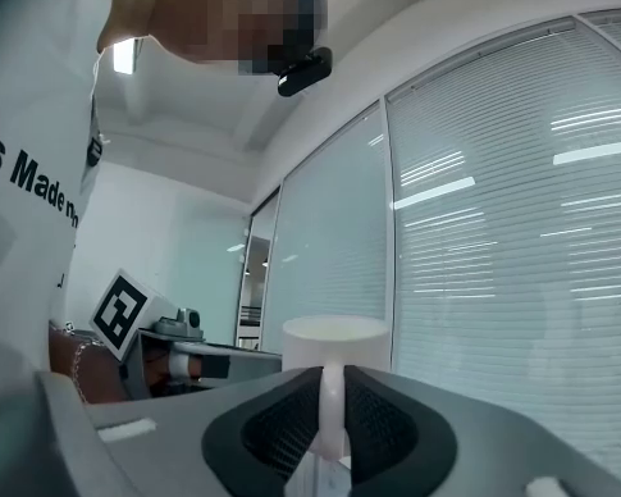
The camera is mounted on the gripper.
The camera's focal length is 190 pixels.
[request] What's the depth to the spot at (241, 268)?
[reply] 271 cm
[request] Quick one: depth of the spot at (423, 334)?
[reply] 51 cm
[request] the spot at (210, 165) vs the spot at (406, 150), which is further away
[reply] The spot at (210, 165)
